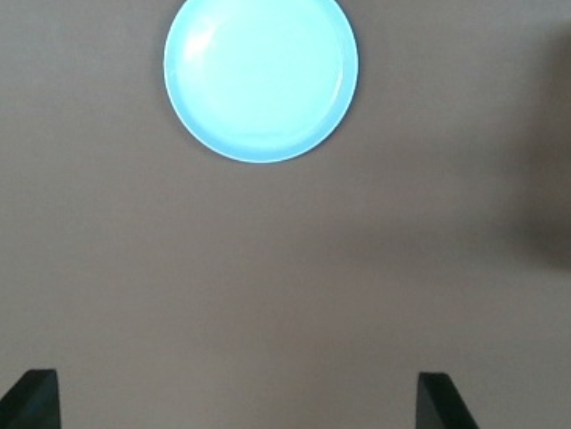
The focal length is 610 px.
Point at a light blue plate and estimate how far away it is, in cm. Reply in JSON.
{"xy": [262, 52], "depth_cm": 59.3}
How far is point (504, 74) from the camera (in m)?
0.604
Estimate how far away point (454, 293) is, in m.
0.642
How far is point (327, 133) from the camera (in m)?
0.597
